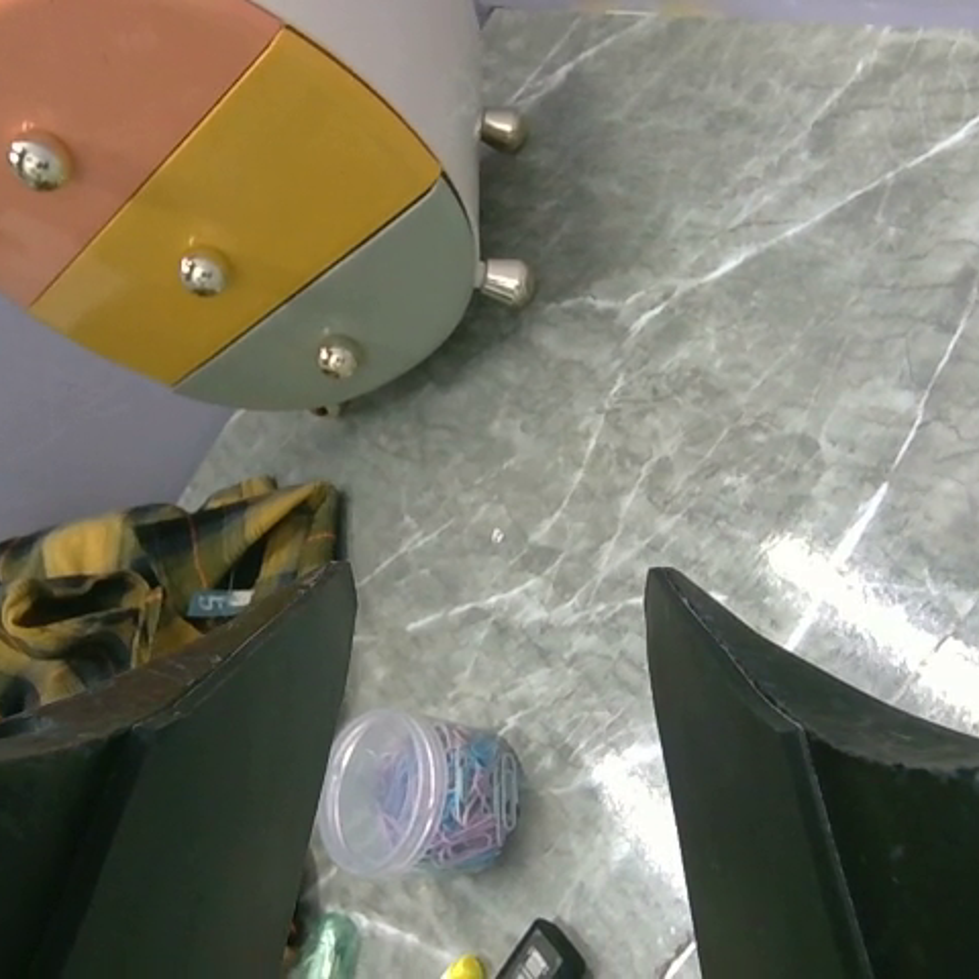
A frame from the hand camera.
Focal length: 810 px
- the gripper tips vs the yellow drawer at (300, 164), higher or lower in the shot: lower
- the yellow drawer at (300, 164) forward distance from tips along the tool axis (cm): 22.3
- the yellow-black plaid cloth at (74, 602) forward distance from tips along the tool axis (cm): 14.8
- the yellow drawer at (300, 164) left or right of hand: left
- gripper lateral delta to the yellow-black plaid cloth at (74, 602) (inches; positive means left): 9.6
